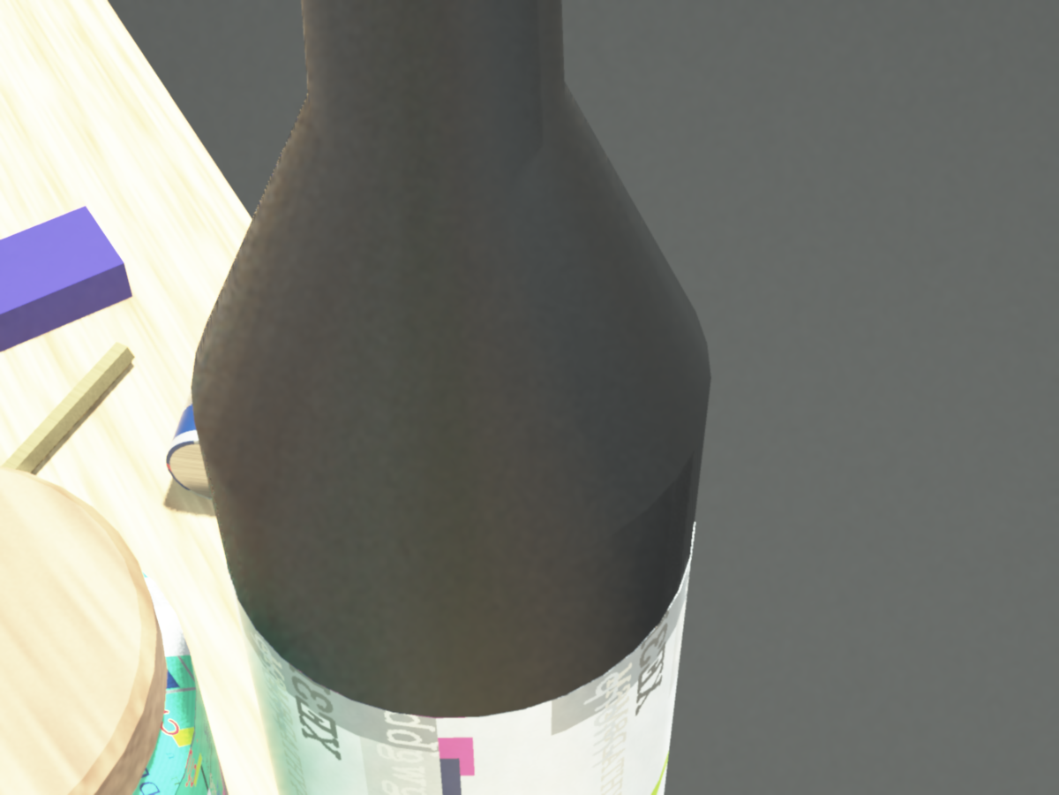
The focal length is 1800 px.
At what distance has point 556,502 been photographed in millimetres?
237

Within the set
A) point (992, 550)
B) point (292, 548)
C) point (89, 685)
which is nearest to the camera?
point (292, 548)

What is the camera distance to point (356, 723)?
27.3 cm

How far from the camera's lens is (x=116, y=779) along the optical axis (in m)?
0.265

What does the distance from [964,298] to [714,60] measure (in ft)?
1.074

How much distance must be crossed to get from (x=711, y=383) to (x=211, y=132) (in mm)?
480

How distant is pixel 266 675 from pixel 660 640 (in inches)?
2.48

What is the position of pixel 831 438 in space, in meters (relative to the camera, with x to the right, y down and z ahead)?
(0.214, 0.029, 1.270)

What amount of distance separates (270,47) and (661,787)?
129.4 centimetres

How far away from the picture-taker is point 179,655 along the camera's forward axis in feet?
0.965

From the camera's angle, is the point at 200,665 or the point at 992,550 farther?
the point at 992,550

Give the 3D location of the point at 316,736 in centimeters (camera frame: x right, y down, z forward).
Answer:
(-3.4, 5.4, 28.5)

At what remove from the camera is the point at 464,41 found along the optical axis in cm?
19.9

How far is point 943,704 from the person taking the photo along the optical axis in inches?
44.53

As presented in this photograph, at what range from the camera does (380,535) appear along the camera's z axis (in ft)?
0.777

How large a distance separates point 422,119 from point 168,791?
4.96 inches

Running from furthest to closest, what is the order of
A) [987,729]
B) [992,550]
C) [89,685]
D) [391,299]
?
[992,550], [987,729], [89,685], [391,299]

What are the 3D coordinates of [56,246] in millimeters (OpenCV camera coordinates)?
(-137, -44, 521)

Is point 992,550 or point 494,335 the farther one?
point 992,550

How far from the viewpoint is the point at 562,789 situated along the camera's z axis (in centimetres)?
29.1

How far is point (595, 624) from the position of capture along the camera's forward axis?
0.258m

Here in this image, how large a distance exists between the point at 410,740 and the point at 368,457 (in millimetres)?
60

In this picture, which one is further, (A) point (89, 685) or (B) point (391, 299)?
(A) point (89, 685)
